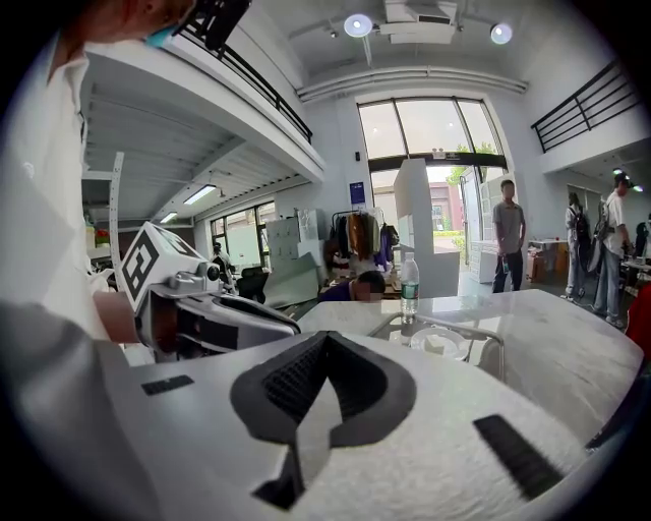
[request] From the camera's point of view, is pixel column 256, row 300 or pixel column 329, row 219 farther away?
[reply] pixel column 329, row 219
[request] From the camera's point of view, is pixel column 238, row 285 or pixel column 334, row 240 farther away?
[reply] pixel column 334, row 240
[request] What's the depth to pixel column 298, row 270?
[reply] around 3.13 m
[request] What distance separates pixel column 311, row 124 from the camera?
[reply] around 3.27 m
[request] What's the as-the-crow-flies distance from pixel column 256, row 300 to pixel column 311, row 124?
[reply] around 4.32 m
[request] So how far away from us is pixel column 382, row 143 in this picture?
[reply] around 3.06 m
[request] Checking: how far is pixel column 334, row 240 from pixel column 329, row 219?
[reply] around 0.62 m
